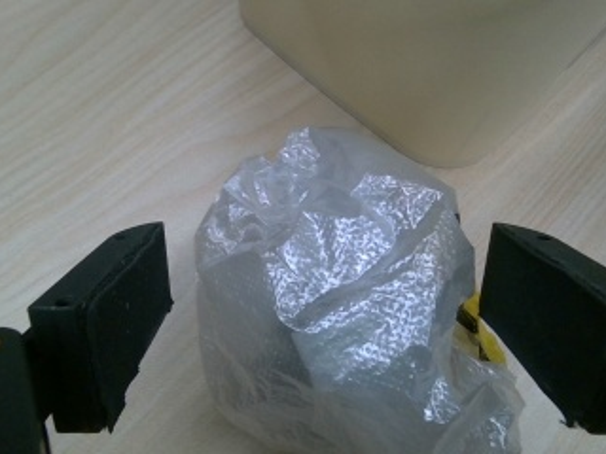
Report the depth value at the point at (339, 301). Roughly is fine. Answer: 79 millimetres
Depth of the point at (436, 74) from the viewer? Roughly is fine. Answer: 129 millimetres
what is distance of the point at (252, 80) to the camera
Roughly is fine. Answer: 180 millimetres
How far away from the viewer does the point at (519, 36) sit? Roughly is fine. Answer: 108 millimetres
